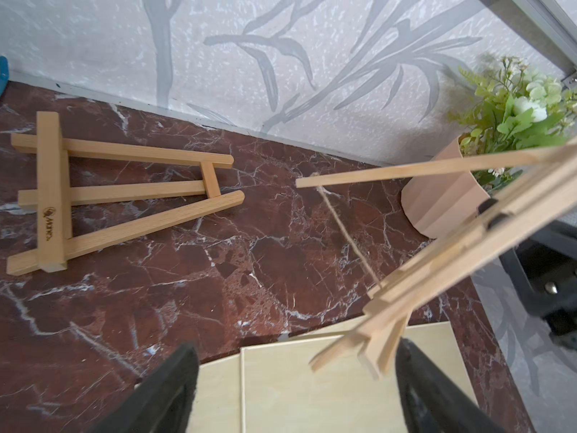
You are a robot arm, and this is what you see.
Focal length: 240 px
Hey, which is nearer the camera, pixel (461,194) or pixel (184,255)? Answer in JSON.
=> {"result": "pixel (184,255)"}
Distance of pixel (388,52) from the lens? (in cm) Answer in JSON.
=> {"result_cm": 44.2}
Which of the two, pixel (161,31) or pixel (339,227), is further from the camera? Answer in JSON.
=> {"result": "pixel (339,227)"}
For this image, determine the depth of pixel (277,31). (in cm) Answer in JSON.
=> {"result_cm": 38.9}
Say the depth of pixel (93,130). (in cm) Answer in JSON.
=> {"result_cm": 38.0}
Using depth, how far is pixel (161,31) from pixel (339,227)? (in cm) Answer in JSON.
=> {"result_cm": 43.5}
